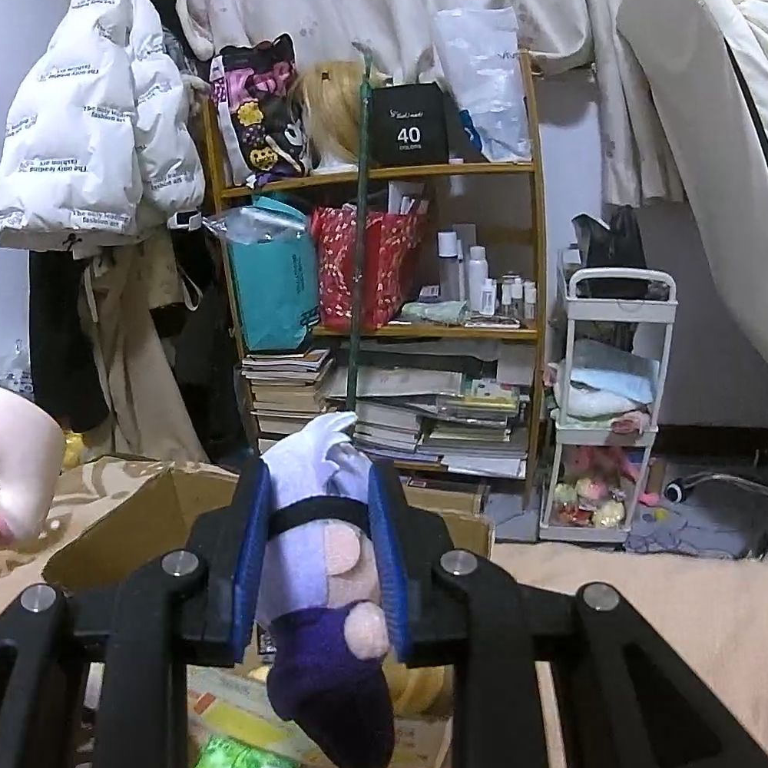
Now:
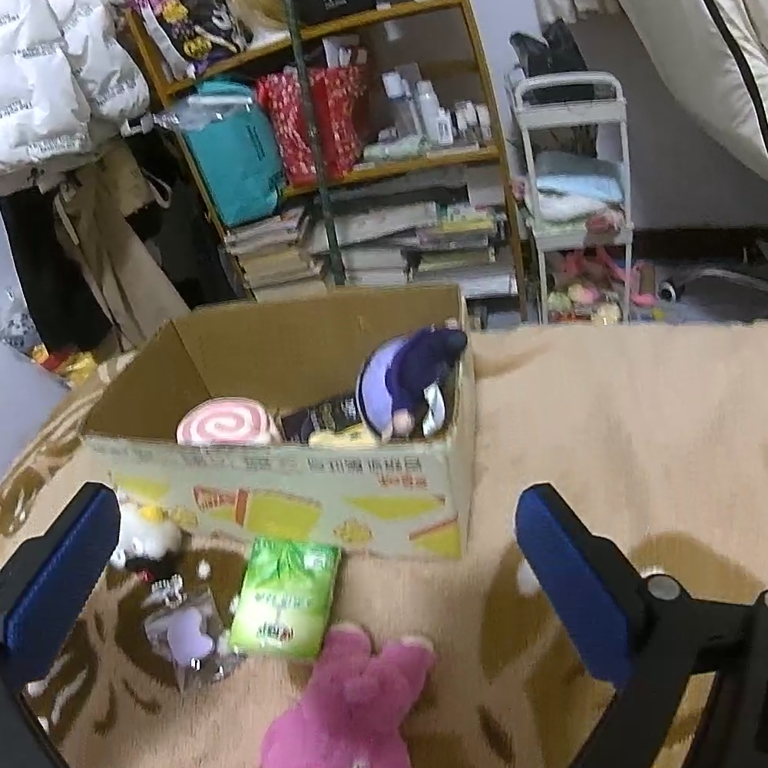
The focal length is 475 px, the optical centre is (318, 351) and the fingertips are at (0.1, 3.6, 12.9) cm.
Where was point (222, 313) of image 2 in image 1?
[224, 482]
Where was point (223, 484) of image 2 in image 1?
[192, 684]
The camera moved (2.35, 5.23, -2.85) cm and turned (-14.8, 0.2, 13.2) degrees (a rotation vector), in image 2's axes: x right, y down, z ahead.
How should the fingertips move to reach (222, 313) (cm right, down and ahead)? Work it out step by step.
In image 1: (224, 482)
Lens distortion: too large to triangulate
Depth ≈ 37.4 cm
Right of the camera = (x - centre x) × depth / focal length = (222 - 318) × 37.4 / 475 = -7.6 cm
Down from the camera = (y - centre y) × depth / focal length = (313 - 351) × 37.4 / 475 = -3.0 cm
Offset = (right, down, depth) - fingertips = (-7.6, -3.0, 37.4) - (0.1, 3.6, 12.9) = (-7.7, -6.6, 24.5) cm
Between the fingers? no
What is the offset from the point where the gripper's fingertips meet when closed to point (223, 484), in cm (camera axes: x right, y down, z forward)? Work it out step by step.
In image 1: (192, 684)
Lens distortion: too large to triangulate
Depth ≈ 26.7 cm
Right of the camera ≈ -5.6 cm
Down from the camera ≈ 7.9 cm
Offset = (right, down, depth) - fingertips = (-5.6, 7.9, 26.7) - (0.1, 3.6, 12.9) = (-5.7, 4.3, 13.8) cm
Between the fingers? no
